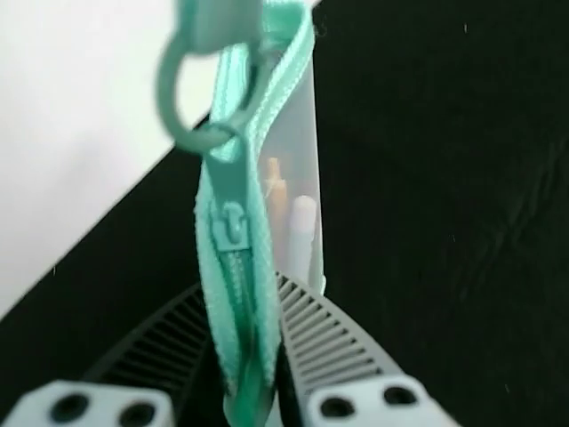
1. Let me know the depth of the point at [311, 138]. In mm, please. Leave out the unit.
340
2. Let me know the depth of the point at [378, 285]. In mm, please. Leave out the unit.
281
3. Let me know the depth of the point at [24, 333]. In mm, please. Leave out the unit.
346
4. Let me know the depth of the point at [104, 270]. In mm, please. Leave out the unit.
348
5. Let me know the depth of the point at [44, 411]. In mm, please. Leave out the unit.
69
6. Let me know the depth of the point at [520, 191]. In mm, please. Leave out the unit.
281
